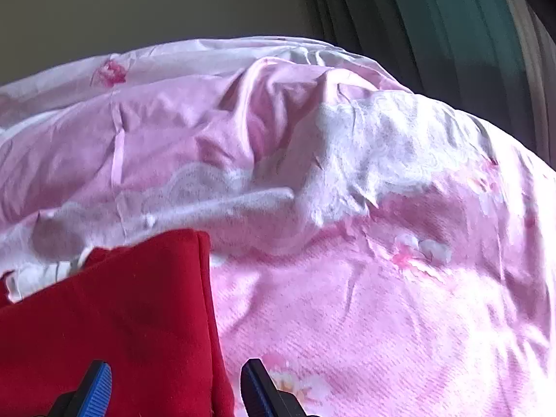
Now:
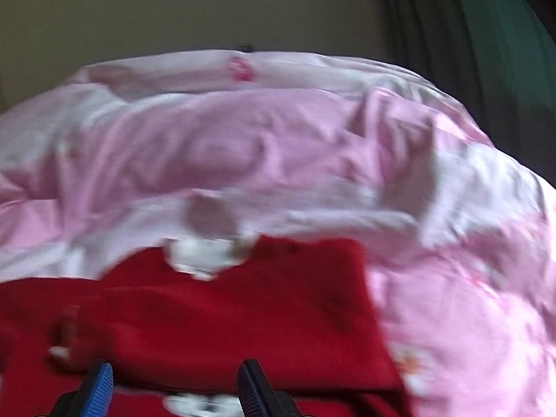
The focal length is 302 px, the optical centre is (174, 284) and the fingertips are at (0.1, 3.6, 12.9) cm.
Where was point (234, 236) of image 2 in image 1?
[77, 256]
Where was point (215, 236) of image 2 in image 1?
[61, 259]
